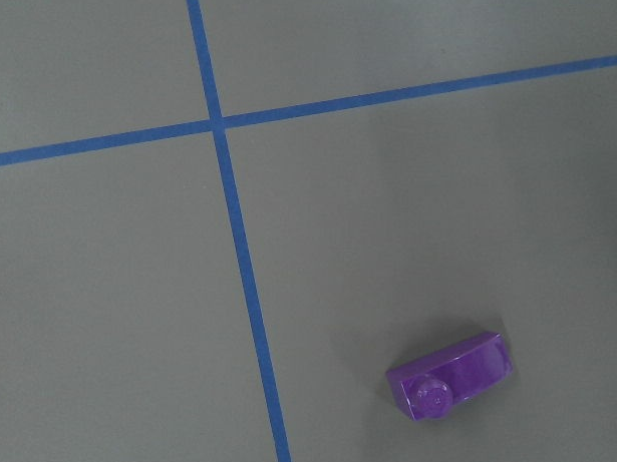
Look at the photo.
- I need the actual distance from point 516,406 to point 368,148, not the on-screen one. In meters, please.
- It comes to 0.244 m.
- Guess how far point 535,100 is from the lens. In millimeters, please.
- 412 mm or so.
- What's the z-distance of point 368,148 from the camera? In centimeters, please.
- Estimated at 39.1 cm.
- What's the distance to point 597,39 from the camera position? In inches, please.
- Around 16.8 in.
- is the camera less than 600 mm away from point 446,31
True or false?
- true
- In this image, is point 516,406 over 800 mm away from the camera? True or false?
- false
